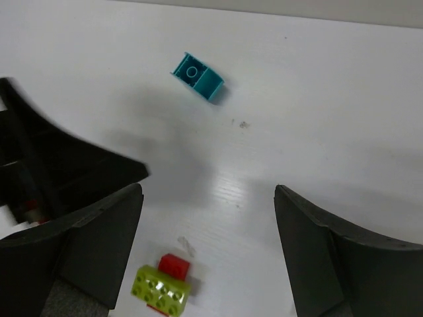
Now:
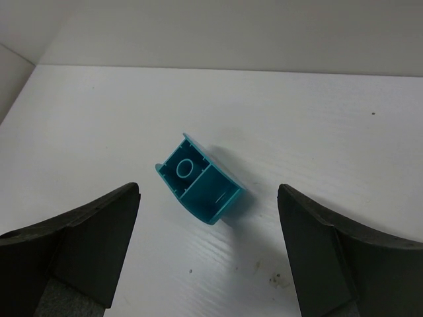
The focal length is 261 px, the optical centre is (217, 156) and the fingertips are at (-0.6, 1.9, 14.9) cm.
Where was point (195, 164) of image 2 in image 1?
[197, 69]
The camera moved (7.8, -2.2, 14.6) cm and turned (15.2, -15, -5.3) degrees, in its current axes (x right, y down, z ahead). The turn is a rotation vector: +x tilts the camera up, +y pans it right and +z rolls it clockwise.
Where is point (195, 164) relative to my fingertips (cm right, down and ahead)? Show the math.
In image 1: (197, 69)
Lens distortion: small
With the camera's turn undone = (197, 69) rotated by (-15.2, 15, 5.3) degrees = (270, 142)
Disparity in x = 270 - 195 = 75 px
Pixels from centre = 270 - 217 = 53 px
Depth = (focal length × move right - pixels from centre × move ahead) / disparity = (261 × 7.8 - 53 × 14.6) / 75 = (2035.8 - 773.8) / 75 = 1262 / 75 = 16.8 cm
Right of the camera = (x - centre x) × depth / focal length = (195 - 217) × 16.8 / 261 = -1.4 cm
Down from the camera = (y - centre y) × depth / focal length = (164 - 156) × 16.8 / 261 = 0.5 cm
Offset = (right, down, depth) - fingertips = (-1.4, 0.5, 16.8) - (-0.6, 1.9, 14.9) = (-0.8, -1.4, 1.9) cm
Between the fingers? no
